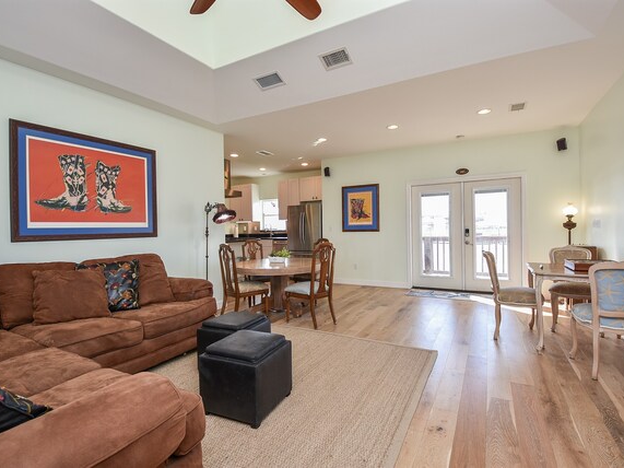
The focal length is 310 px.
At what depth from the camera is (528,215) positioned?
4.84 metres

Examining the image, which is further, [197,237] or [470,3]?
[197,237]

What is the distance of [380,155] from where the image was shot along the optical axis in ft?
20.0

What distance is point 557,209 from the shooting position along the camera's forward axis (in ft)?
15.3

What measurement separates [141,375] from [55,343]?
59.3 inches

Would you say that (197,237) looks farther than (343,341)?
Yes

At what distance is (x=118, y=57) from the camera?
3028mm

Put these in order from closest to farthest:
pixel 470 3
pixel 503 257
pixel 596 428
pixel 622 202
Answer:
pixel 596 428
pixel 470 3
pixel 622 202
pixel 503 257

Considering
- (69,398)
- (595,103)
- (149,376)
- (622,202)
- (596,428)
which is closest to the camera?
(149,376)

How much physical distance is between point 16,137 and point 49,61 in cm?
70

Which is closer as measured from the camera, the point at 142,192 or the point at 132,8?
the point at 132,8

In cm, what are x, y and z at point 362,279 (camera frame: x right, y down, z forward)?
(104, 93, 634)

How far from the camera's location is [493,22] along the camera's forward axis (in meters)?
2.53

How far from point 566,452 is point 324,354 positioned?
5.83ft

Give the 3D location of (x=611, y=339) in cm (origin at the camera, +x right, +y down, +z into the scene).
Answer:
(298, 105, 298)

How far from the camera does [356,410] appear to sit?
2.00m

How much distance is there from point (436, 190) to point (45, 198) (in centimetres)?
540

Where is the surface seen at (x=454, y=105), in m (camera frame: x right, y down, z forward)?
(1.76, -1.58, 3.77)

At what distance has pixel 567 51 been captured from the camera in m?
2.65

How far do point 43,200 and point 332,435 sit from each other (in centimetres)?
316

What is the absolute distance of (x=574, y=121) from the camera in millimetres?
4358

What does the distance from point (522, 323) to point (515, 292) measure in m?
0.86

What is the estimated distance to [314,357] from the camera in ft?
9.28
